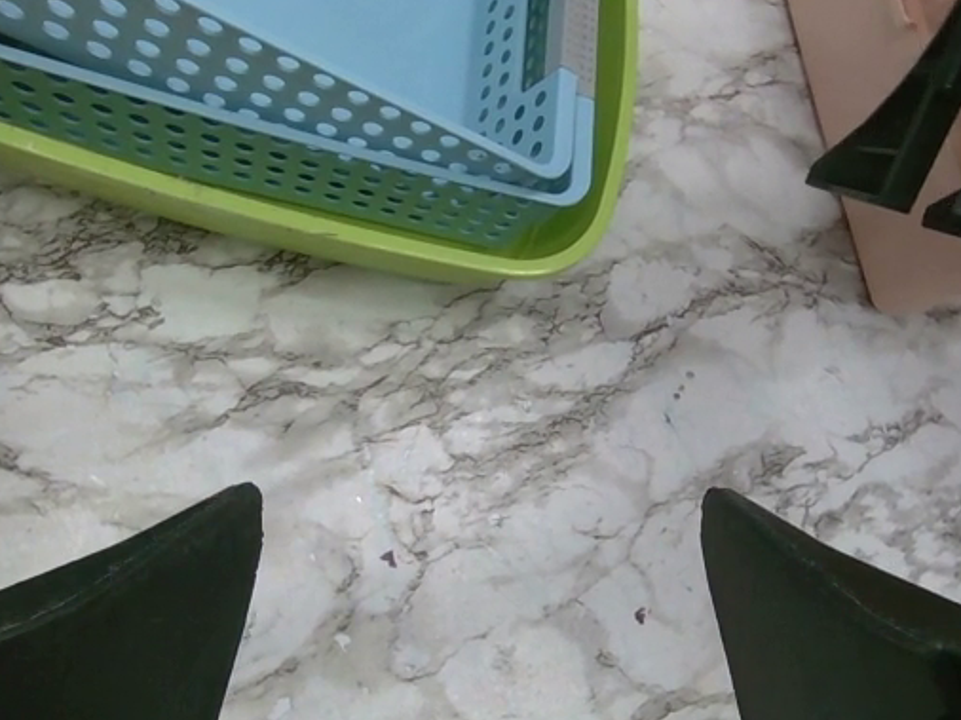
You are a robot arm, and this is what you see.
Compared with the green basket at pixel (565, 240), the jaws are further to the left in the image.
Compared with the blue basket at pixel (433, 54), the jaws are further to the right in the image.
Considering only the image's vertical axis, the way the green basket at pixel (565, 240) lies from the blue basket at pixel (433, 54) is down.
